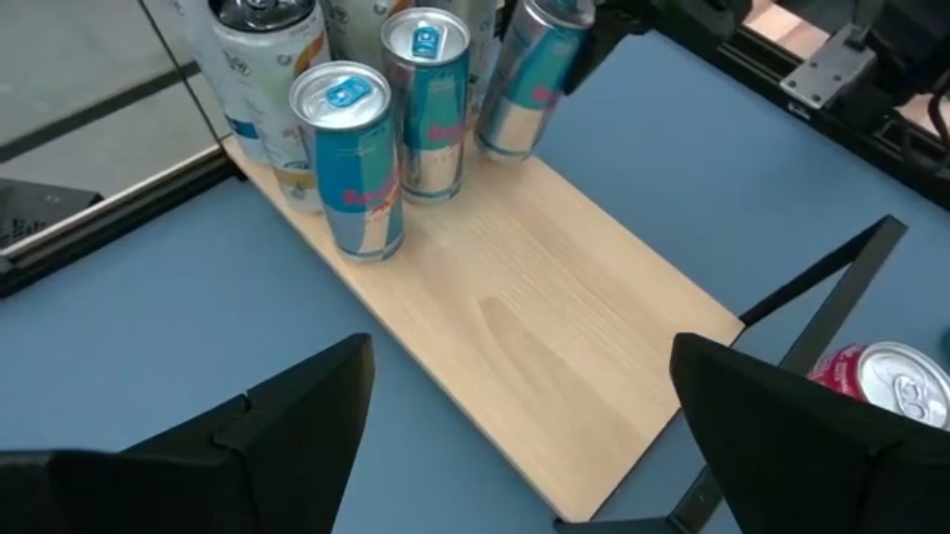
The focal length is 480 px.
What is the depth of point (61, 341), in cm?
34.9
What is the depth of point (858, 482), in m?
0.060
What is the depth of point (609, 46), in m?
0.279
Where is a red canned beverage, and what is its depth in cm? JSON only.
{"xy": [882, 373], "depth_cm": 26.3}
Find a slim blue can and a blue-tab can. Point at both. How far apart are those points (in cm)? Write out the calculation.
Slim blue can: at (552, 22), depth: about 27.5 cm
Blue-tab can: at (342, 95), depth: about 25.5 cm
Gap across the image: about 12.5 cm
Depth gap = 27.5 - 25.5 = 2.0 cm
Straight-line distance = sqrt(gap across the image^2 + depth gap^2) = sqrt(12.5^2 + 2.0^2) = 12.7 cm
